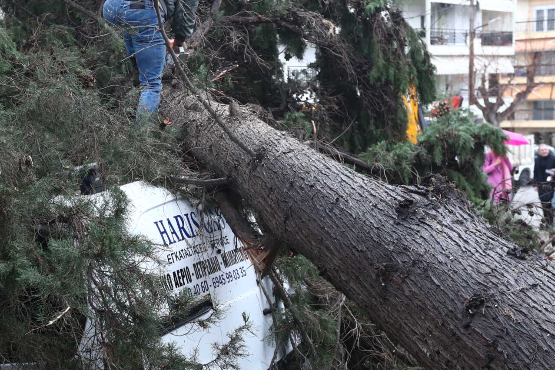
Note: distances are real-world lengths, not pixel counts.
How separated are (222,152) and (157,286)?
55.2 inches

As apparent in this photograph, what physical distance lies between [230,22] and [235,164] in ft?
7.53

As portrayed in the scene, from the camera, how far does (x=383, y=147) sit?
6.13m

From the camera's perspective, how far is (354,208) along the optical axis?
148 inches

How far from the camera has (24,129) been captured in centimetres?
360

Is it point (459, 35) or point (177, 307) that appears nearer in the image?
point (177, 307)

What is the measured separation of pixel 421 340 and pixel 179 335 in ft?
3.27

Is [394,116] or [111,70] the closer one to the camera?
[111,70]

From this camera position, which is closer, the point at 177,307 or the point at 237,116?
the point at 177,307

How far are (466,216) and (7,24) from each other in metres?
3.53

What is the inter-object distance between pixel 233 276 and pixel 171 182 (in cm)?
57

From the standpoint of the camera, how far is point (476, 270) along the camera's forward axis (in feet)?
10.8

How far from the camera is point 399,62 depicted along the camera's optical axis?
689cm

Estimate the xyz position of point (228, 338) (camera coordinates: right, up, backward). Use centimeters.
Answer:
(-22, -70, -379)

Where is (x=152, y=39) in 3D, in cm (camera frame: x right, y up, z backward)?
(-78, 91, -513)

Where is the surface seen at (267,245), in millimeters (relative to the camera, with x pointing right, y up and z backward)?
(-53, -312, -4338)

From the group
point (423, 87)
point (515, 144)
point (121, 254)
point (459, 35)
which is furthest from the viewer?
point (459, 35)

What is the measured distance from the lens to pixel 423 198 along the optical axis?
12.1 feet

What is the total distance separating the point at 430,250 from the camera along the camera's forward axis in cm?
341

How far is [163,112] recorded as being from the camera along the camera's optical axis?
5.24 metres

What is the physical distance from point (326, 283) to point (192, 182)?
1110 millimetres

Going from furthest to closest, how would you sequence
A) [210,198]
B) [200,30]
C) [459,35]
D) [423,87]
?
[459,35]
[423,87]
[200,30]
[210,198]

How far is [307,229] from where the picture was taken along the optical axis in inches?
154
